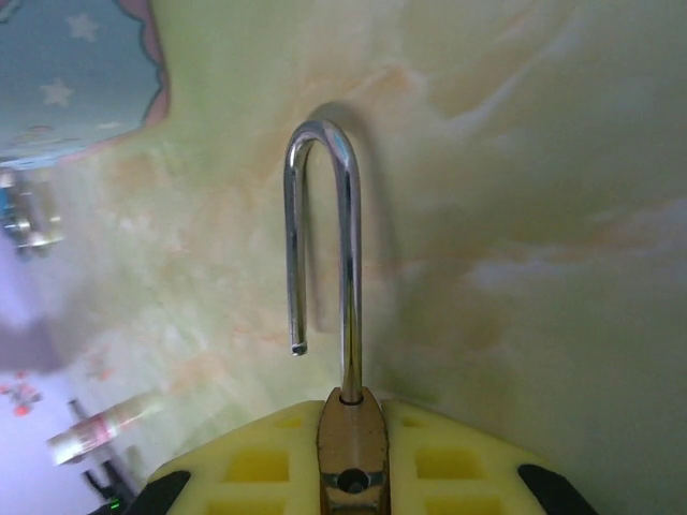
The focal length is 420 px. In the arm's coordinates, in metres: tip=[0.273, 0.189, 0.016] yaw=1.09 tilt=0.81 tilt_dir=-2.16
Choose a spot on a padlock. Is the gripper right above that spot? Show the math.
Padlock: pixel (350, 291)
Going straight down, the gripper lands at: (371, 409)
Error right in the picture ~ 0.003 m
Error up in the picture ~ 0.034 m
Picture right, in the arm's axes = (cos(yaw), sin(yaw)) = (cos(1.09), sin(1.09)) = (0.462, 0.887)
Picture up, in the arm's axes = (-sin(yaw), cos(yaw)) = (-0.887, 0.462)
Move = error right * picture right + error up * picture up = 0.003 * (0.462, 0.887) + 0.034 * (-0.887, 0.462) = (-0.029, 0.018) m
Goal = tip + move = (0.273, 0.189) + (-0.029, 0.018) = (0.244, 0.207) m
Distance to move = sqrt((-0.029)**2 + 0.018**2) = 0.034 m
Lined up (within 0.02 m)? 0.034 >= 0.02, so no
